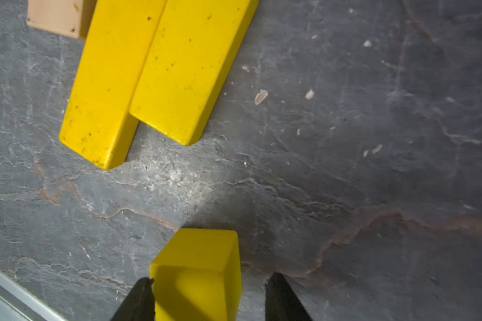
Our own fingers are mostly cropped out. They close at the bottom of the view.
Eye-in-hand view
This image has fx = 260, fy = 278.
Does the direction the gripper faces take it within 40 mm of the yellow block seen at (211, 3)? no
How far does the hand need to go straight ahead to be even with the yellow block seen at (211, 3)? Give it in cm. around 4.5 cm
